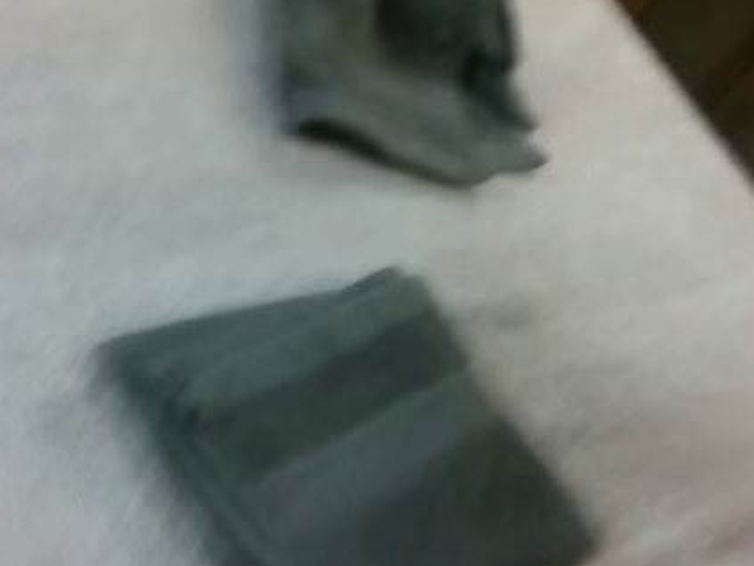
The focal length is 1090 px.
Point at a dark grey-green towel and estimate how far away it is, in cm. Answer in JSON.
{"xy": [375, 507], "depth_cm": 38.4}
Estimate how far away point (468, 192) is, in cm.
57.1
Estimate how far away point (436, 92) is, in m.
0.584
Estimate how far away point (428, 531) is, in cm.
39.2
